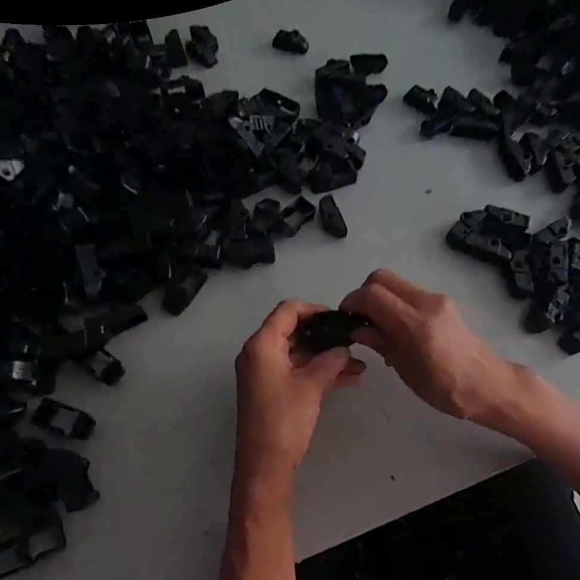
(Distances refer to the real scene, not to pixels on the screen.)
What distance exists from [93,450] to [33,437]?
48 millimetres

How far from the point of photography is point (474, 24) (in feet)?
1.828

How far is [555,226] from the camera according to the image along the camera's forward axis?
399mm

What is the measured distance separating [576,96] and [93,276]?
1.802ft

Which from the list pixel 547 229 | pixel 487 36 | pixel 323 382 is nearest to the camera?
pixel 323 382

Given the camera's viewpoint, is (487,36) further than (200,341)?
Yes

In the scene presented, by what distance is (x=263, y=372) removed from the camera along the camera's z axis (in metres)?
0.272

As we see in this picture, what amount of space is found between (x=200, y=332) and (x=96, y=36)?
0.383 m

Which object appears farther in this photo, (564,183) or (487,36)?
(487,36)

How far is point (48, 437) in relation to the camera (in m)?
0.325

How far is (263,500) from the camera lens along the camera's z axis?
9.58 inches

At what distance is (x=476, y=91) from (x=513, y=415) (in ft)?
1.263

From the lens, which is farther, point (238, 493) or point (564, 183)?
point (564, 183)

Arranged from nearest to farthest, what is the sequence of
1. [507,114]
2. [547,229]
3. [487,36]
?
[547,229], [507,114], [487,36]

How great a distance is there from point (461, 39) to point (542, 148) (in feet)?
0.691

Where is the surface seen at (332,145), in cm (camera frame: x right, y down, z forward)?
(4.6, -15.5, 44.2)

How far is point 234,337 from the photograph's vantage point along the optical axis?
0.348 metres

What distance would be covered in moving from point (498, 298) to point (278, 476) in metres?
0.268

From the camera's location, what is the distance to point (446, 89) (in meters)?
0.486

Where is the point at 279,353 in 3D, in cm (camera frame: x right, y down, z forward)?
(-0.7, 4.4, 28.1)

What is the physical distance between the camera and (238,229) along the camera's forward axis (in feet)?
1.309

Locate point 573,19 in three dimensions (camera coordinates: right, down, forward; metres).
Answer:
(0.343, -0.328, 0.498)

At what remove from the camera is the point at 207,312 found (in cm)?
36.1
